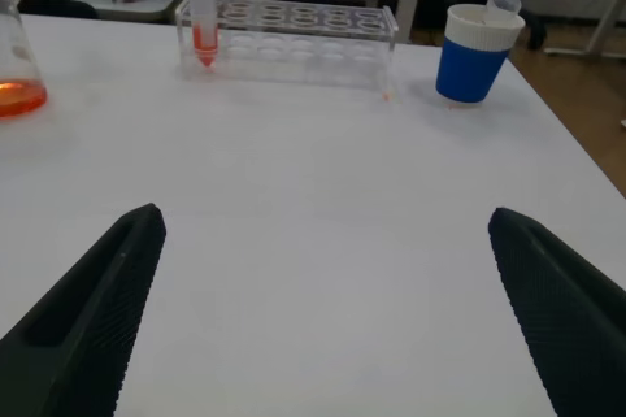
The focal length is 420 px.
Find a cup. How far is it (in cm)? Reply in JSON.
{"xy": [478, 40], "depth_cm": 42.7}
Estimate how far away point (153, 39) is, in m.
0.58
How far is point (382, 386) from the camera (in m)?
0.24
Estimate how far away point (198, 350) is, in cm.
24.6
